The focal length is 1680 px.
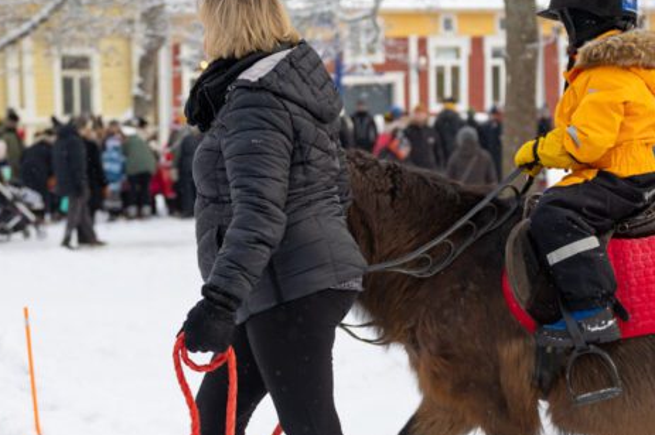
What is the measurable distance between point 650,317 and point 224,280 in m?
1.59

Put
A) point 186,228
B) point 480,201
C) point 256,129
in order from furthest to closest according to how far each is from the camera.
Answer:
point 186,228 > point 480,201 > point 256,129

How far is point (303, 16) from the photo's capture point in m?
18.5

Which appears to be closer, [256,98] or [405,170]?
[256,98]

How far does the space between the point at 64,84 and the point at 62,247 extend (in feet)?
84.2

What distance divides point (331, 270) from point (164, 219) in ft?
72.6

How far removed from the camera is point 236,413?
214 inches

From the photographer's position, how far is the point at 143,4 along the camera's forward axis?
21.1 m

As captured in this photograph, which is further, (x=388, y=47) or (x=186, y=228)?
(x=388, y=47)

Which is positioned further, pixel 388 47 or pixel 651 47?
pixel 388 47

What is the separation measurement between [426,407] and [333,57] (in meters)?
22.2

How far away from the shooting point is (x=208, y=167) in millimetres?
5159

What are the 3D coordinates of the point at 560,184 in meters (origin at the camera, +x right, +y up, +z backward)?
(0.78, 0.11, -5.64)

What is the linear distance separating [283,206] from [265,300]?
294 mm

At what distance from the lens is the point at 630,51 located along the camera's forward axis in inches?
215

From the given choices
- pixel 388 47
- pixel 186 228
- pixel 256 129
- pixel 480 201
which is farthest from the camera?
pixel 388 47

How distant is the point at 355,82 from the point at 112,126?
2611 centimetres

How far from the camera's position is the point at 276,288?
16.5 feet

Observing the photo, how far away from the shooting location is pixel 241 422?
5531 millimetres

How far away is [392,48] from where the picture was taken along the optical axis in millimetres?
53942

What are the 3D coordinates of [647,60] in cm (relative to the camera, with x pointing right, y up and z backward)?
(105, 52, -550)

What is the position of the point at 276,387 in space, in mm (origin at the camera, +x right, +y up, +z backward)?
(-155, -518, -5116)

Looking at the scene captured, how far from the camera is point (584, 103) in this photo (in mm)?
5469
